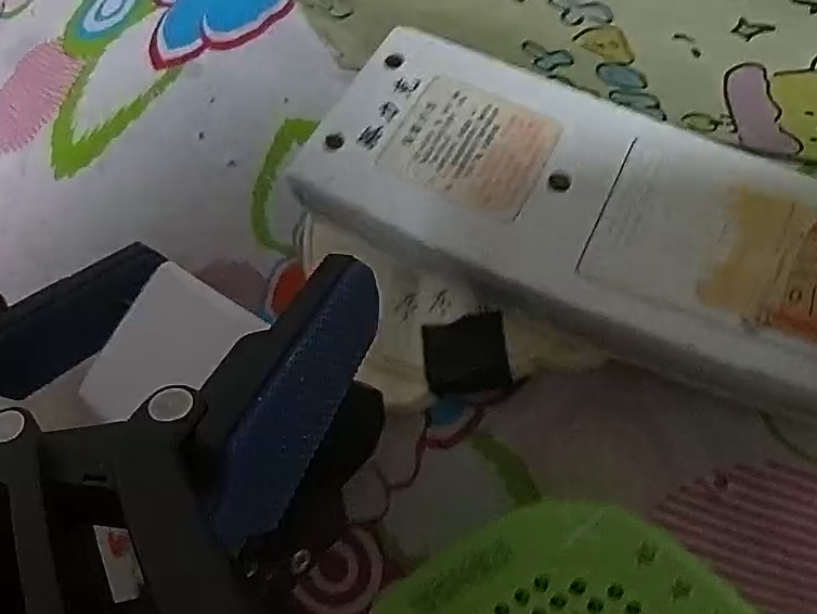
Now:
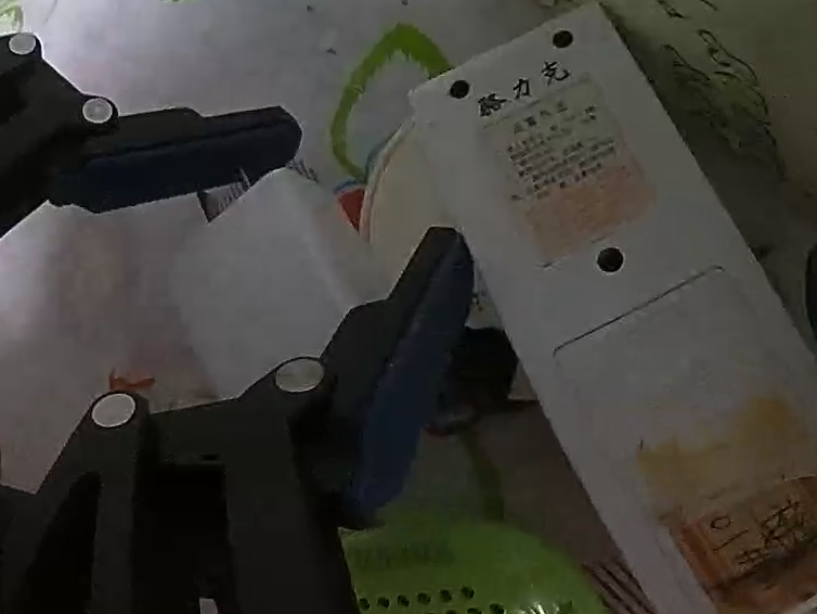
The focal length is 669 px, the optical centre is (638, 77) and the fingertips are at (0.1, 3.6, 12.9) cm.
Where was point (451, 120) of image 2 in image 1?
[345, 167]
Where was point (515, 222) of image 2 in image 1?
[461, 205]
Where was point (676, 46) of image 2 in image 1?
[532, 36]
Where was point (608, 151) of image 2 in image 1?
[494, 113]
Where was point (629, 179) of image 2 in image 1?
[527, 123]
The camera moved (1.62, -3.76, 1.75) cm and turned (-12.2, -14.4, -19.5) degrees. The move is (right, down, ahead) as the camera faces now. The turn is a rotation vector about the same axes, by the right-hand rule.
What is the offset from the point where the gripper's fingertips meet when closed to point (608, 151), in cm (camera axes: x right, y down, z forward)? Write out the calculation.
In image 1: (494, 113)
Lens distortion: small
With the camera's turn undone = (494, 113) rotated by (12.2, 14.4, 19.5) degrees = (681, -49)
Shift in y = -49 - 151 = -200 px
Pixels from centre = -49 - 77 = -126 px
Depth = (focal length × move down - pixels from centre × move ahead) / shift = (669 × (-3.76) - (-126) × 1.75) / (-200) = (-2515.44 - (-220.5)) / (-200) = -2294.94 / (-200) = 11.5 cm
Right of the camera = (x - centre x) × depth / focal length = (608 - 638) × 11.5 / 669 = -0.5 cm
Down from the camera = (y - centre y) × depth / focal length = (151 - 77) × 11.5 / 669 = 1.3 cm
From the fingertips = (right, down, depth) - fingertips = (-0.5, 1.3, 11.5) - (0.1, 3.6, 12.9) = (-0.6, -2.3, -1.4) cm
If I closed now, would that point be between the fingertips? no
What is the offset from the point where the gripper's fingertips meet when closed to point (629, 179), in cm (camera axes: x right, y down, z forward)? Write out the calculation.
In image 1: (527, 123)
Lens distortion: small
With the camera's turn undone = (527, 123) rotated by (12.2, 14.4, 19.5) degrees = (709, -29)
Shift in y = -29 - 179 = -208 px
Pixels from centre = -29 - 77 = -106 px
Depth = (focal length × move down - pixels from centre × move ahead) / shift = (669 × (-3.76) - (-106) × 1.75) / (-208) = (-2515.44 - (-185.5)) / (-208) = -2329.94 / (-208) = 11.2 cm
Right of the camera = (x - centre x) × depth / focal length = (629 - 638) × 11.2 / 669 = -0.2 cm
Down from the camera = (y - centre y) × depth / focal length = (179 - 77) × 11.2 / 669 = 1.7 cm
From the fingertips = (right, down, depth) - fingertips = (-0.2, 1.7, 11.2) - (0.1, 3.6, 12.9) = (-0.3, -1.9, -1.7) cm
If I closed now, would that point be between the fingertips? no
